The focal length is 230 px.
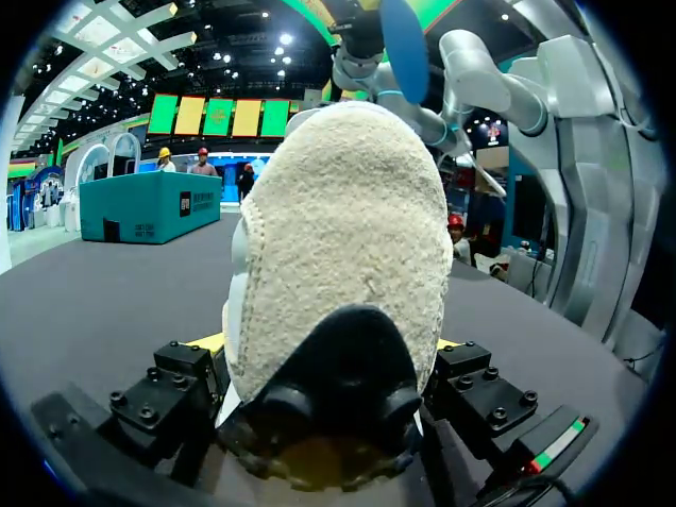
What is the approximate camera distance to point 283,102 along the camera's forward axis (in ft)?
17.216

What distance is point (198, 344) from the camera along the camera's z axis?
7.3 cm

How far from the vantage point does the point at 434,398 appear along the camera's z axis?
6.9 cm

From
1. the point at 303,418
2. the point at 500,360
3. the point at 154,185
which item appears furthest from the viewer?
the point at 154,185

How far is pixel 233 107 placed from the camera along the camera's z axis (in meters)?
4.867

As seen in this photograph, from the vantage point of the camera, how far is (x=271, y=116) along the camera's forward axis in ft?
17.307

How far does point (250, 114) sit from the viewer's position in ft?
16.700

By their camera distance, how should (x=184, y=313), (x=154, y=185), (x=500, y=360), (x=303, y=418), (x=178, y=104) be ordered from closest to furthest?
1. (x=303, y=418)
2. (x=500, y=360)
3. (x=184, y=313)
4. (x=154, y=185)
5. (x=178, y=104)

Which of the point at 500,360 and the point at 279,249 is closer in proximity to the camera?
the point at 279,249

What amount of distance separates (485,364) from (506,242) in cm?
275.4

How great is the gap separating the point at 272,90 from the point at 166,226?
21.870 feet

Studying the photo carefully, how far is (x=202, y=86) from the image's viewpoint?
13.957 feet

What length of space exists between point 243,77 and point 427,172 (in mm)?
7234

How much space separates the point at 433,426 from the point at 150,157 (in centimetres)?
747.1

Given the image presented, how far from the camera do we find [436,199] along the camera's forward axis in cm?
6.2

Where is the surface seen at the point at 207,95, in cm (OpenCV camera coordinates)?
(-369.9, -456.8, 444.7)

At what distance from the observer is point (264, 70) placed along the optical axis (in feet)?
14.927

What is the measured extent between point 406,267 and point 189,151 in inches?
274.32

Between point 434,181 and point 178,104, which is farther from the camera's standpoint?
point 178,104

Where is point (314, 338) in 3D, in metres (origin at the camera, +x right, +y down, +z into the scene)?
(-0.006, 0.020, 0.050)

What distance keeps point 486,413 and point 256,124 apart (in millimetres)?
6725

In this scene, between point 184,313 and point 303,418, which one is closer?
point 303,418

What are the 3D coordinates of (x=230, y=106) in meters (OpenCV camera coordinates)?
(-3.019, -4.163, 4.834)
